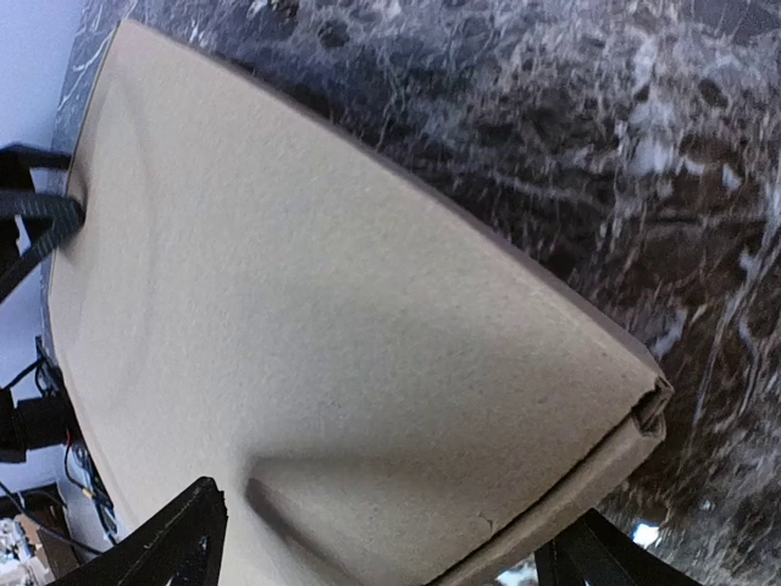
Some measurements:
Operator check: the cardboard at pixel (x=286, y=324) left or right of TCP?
That's left.
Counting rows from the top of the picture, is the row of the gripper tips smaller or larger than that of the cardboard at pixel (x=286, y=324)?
The row number is larger for the gripper tips.
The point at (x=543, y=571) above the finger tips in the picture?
No.
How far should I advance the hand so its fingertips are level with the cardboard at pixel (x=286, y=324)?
About 0.017 metres along the axis.
